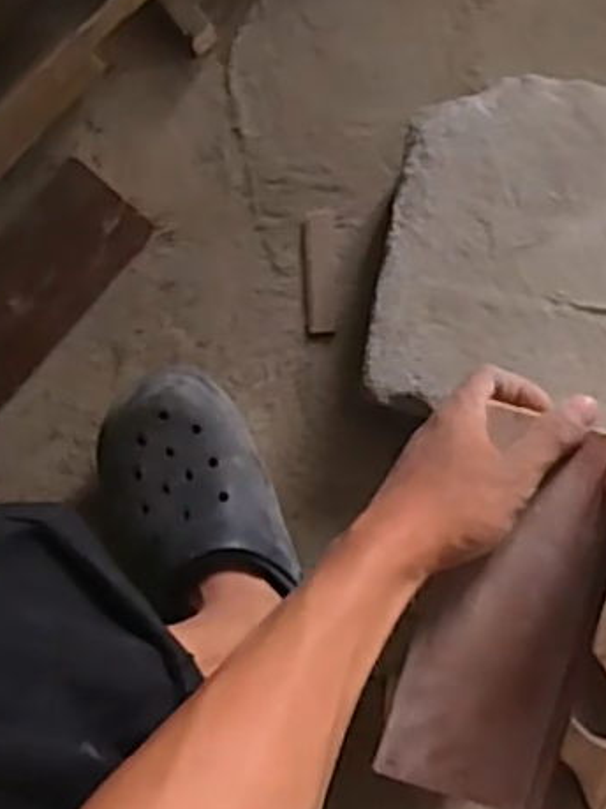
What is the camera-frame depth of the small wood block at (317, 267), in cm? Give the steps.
Edges: (319, 210), (322, 340)
Real size parallel to the image plane ≈ 9.6 cm
Size in pixels = sqrt((322 - 319)^2 + (340 - 210)^2) = 130 px
Focal length ≈ 980 px
Distance from the camera = focal length * real size / size in pixels = 980 * 9.6 / 130 = 72.4 cm
